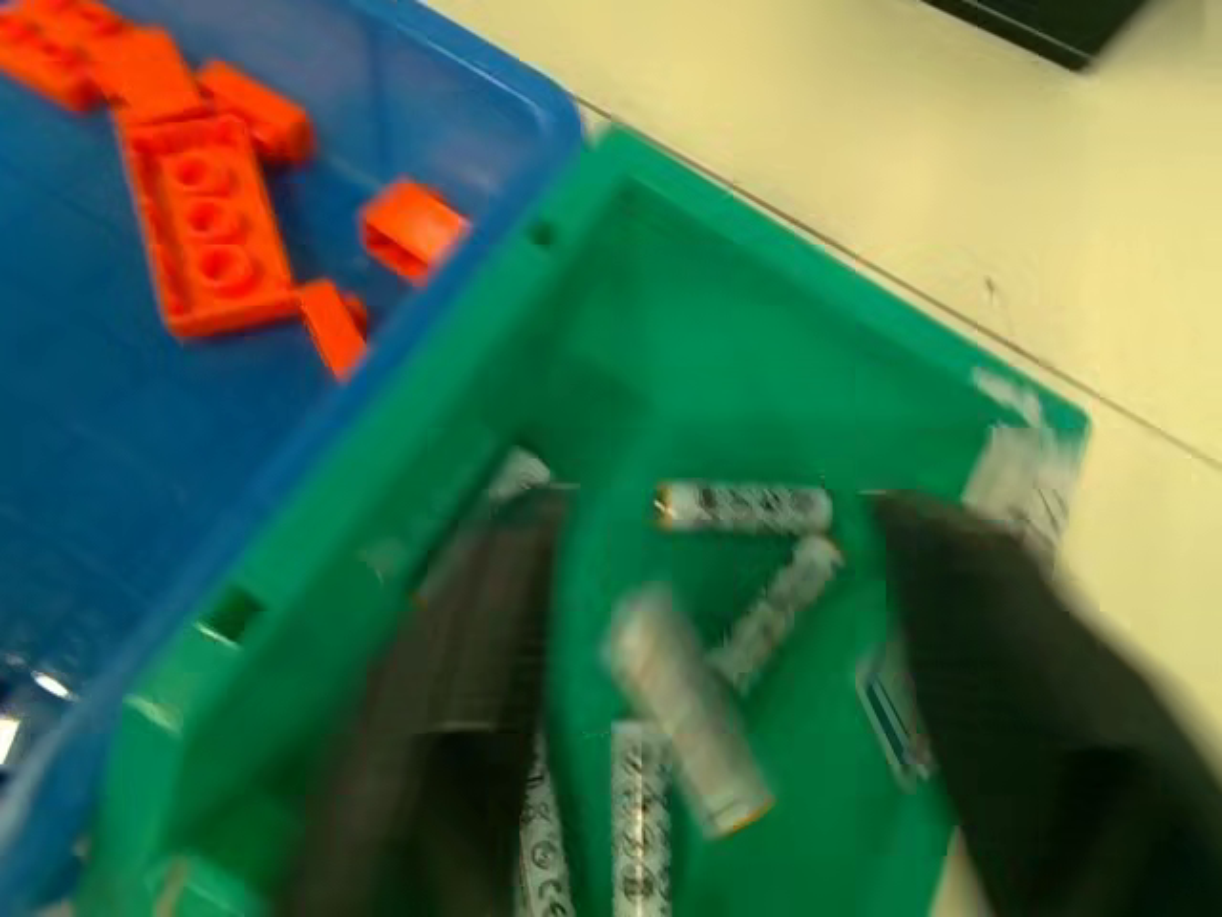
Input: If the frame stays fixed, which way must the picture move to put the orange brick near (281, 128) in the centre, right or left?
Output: Right.
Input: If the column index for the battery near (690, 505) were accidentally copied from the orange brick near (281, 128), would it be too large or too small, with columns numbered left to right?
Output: Too small.
